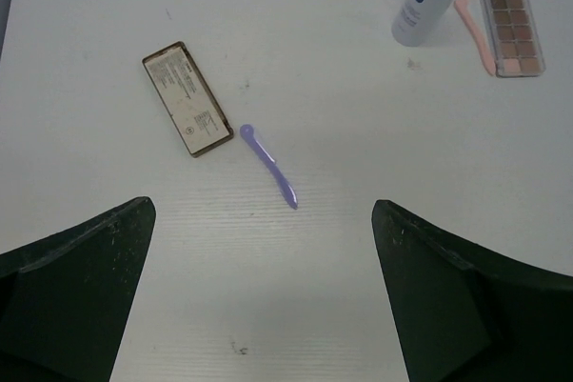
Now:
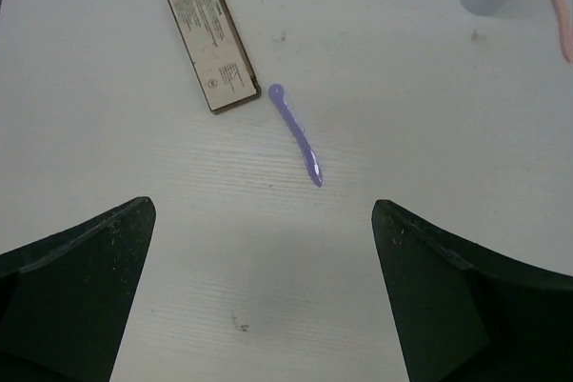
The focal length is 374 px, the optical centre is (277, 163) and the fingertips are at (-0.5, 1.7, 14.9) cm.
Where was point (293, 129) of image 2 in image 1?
[266, 162]
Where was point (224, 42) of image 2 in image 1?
[196, 94]
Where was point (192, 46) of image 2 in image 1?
[168, 100]
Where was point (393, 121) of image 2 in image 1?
[353, 144]
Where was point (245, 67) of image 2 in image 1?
[216, 113]
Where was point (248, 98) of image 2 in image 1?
[223, 139]
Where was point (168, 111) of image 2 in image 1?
[153, 160]
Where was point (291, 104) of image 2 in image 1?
[261, 140]
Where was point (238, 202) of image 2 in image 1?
[224, 233]
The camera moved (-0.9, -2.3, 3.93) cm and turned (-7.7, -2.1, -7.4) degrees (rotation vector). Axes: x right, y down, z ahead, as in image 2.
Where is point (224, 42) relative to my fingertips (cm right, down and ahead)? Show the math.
Same point in image 1: (196, 94)
Lens distortion: small
With the camera's turn undone = (196, 94) rotated by (7.7, 2.1, 7.4) degrees = (221, 32)
Shift in y = 32 - 42 = -10 px
Pixels from centre = 32 - 163 = -131 px
Depth = (focal length * move down - pixels from centre * move ahead) / shift = (374 * (-2.3) - (-131) * 3.93) / (-10) = (-860.2 - (-514.83)) / (-10) = -345.37 / (-10) = 34.5 cm
Right of the camera = (x - centre x) * depth / focal length = (224 - 277) * 34.5 / 374 = -4.9 cm
Down from the camera = (y - centre y) * depth / focal length = (42 - 163) * 34.5 / 374 = -11.2 cm
From the fingertips = (right, down, depth) - fingertips = (-4.9, -11.2, 34.5) - (-0.5, 1.7, 14.9) = (-4.4, -12.9, 19.6) cm
Would the fingertips close on that exact spot? no
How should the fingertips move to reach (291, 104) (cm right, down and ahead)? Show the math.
Same point in image 1: (261, 140)
Lens distortion: small
With the camera's turn undone = (261, 140) rotated by (7.7, 2.1, 7.4) degrees = (281, 88)
Shift in y = 88 - 104 = -16 px
Pixels from centre = 88 - 163 = -75 px
Depth = (focal length * move down - pixels from centre * move ahead) / shift = (374 * (-2.3) - (-75) * 3.93) / (-16) = (-860.2 - (-294.75)) / (-16) = -565.45 / (-16) = 35.3 cm
Right of the camera = (x - centre x) * depth / focal length = (291 - 277) * 35.3 / 374 = 1.3 cm
Down from the camera = (y - centre y) * depth / focal length = (104 - 163) * 35.3 / 374 = -5.6 cm
From the fingertips = (right, down, depth) - fingertips = (1.3, -5.6, 35.3) - (-0.5, 1.7, 14.9) = (1.8, -7.3, 20.4) cm
Would the fingertips close on that exact spot? no
